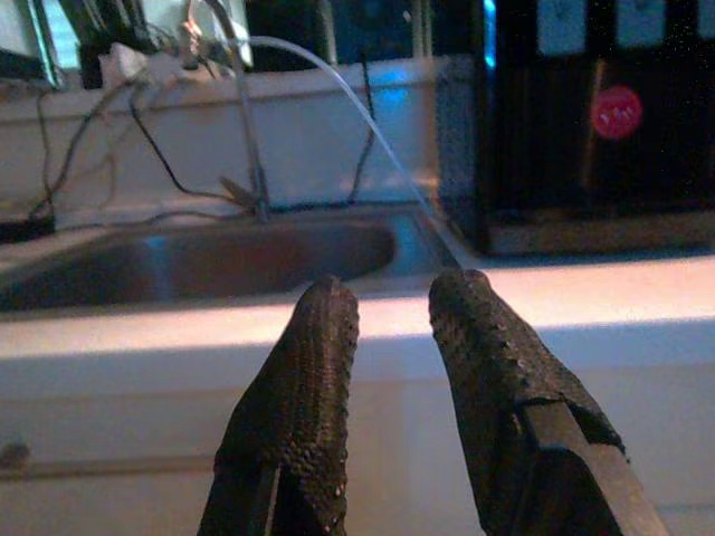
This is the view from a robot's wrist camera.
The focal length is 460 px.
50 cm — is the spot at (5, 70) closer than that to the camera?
no
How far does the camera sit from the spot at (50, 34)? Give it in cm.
That's 87.5 cm.
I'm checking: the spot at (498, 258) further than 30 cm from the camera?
yes
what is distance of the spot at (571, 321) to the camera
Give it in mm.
About 282 mm.
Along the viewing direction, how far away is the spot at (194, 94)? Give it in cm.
Looks like 71.7 cm.
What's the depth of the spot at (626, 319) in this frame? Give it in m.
Around 0.277 m.
